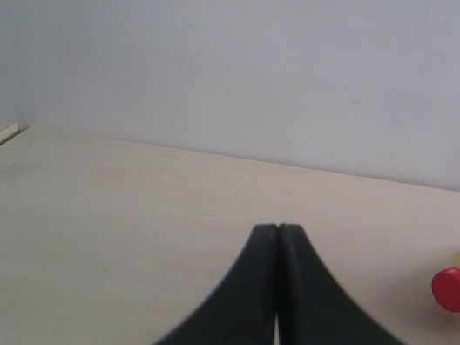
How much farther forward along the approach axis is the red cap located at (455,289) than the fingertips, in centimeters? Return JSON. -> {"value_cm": 24.5}
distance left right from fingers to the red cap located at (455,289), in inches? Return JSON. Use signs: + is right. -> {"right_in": 6.8}
